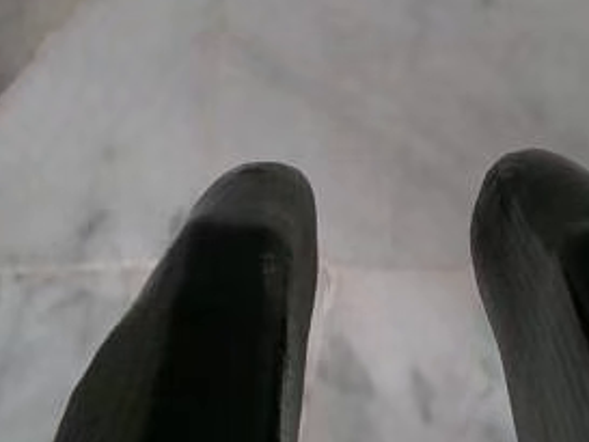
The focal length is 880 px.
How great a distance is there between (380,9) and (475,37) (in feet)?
0.247

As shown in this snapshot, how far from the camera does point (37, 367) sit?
733mm

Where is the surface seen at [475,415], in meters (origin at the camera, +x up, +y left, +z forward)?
(-0.145, -0.136, 0.668)

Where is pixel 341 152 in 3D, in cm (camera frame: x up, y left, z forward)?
(5.3, -3.7, 67.2)

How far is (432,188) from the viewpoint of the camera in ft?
2.171

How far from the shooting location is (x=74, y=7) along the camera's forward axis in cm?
70.2

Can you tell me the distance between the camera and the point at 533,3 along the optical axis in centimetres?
63.7

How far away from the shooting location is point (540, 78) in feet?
2.103

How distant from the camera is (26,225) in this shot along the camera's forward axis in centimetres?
72.5

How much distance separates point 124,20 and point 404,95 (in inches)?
9.12

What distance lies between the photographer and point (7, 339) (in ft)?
2.416

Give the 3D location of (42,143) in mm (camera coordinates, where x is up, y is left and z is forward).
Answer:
(63, 204, 716)

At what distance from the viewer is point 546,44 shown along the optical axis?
63.8 cm

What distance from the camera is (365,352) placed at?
0.679 metres

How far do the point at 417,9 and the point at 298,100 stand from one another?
11.4 centimetres
